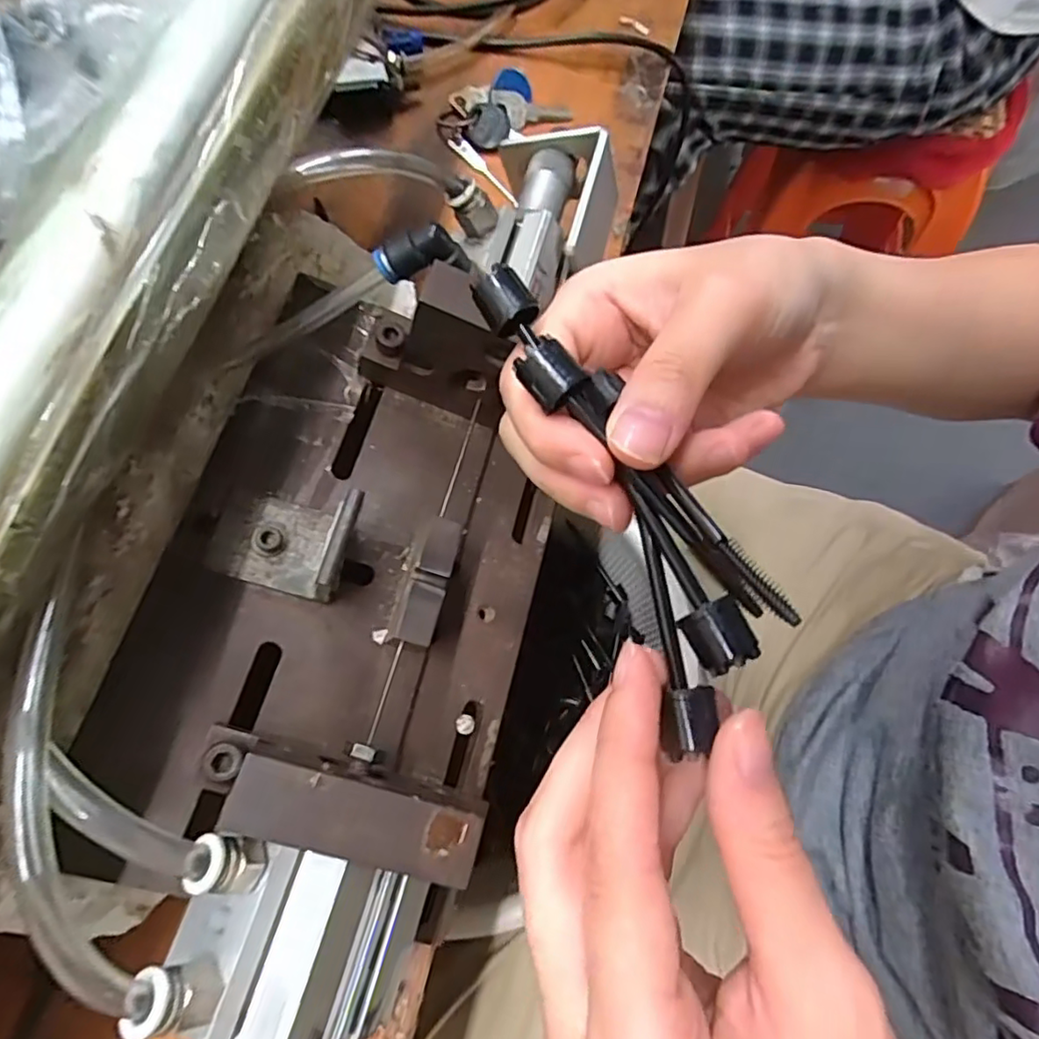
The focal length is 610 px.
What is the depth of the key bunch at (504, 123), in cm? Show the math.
Opposite edges: (438, 130), (515, 197)
Physical span ≈ 6.5 cm
Span in the image = √((515 − 438)² + (197 − 130)²) = 102 px
Depth = focal length × physical span ÷ span in the image = 610 × 6.5 ÷ 102 = 38.9 cm
